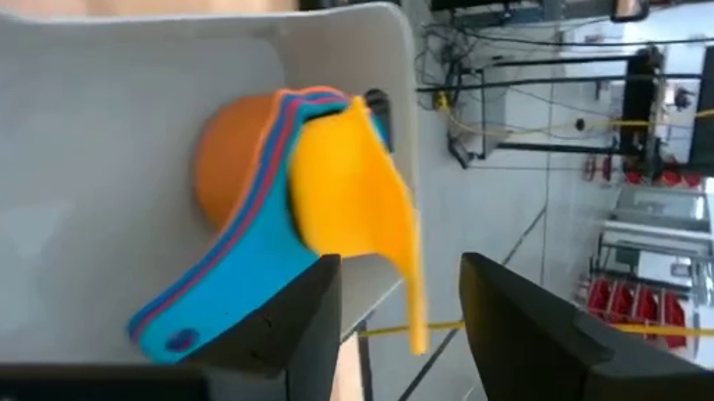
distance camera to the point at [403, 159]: 23.8cm.
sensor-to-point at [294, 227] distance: 18.8cm.
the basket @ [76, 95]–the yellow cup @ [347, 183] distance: 10.8cm.
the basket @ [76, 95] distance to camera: 16.9cm.
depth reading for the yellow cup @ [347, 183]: 18.0cm.
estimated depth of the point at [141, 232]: 19.5cm.
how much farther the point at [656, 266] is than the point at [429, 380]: 267.6cm.
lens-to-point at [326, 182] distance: 18.0cm.
